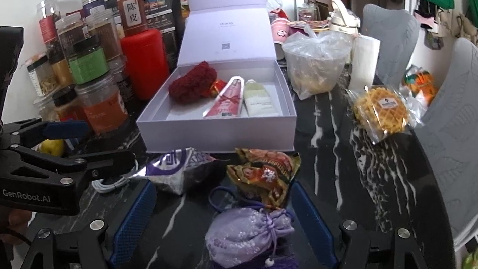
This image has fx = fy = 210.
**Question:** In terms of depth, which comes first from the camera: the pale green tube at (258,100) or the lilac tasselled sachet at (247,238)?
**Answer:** lilac tasselled sachet

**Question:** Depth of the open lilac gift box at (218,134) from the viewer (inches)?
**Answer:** 10.8

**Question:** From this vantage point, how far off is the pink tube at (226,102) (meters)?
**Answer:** 0.363

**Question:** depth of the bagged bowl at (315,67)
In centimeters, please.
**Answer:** 34.7

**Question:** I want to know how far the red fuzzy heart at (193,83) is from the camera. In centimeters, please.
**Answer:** 37.5

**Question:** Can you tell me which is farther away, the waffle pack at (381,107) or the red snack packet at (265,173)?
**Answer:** waffle pack

